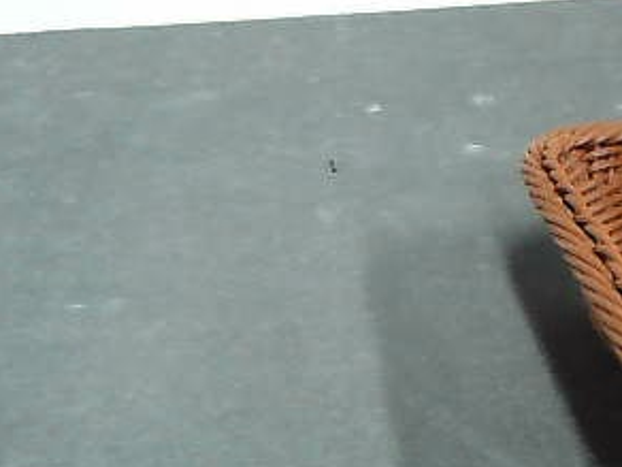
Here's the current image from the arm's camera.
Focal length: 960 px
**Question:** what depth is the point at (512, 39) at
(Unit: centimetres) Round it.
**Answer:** 67 cm

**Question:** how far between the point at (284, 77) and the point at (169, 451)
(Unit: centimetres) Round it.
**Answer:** 36 cm

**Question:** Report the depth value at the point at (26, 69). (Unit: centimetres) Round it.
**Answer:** 68 cm

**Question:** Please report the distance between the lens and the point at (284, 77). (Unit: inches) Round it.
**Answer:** 25 in

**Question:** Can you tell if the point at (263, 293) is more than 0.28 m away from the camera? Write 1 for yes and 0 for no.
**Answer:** 1

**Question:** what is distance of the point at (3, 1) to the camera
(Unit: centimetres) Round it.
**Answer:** 73 cm

